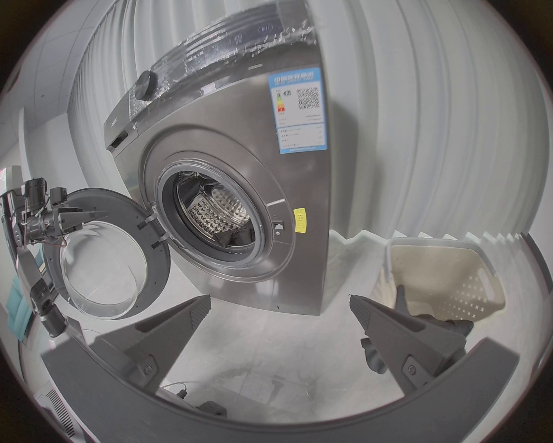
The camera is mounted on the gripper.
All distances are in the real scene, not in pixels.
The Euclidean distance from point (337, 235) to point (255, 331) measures 71.0 centimeters.
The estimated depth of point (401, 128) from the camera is 46.4 centimeters.
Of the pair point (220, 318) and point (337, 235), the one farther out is point (337, 235).
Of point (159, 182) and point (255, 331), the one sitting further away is point (255, 331).
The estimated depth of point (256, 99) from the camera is 16.5 centimeters.
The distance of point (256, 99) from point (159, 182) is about 30.3 centimeters.
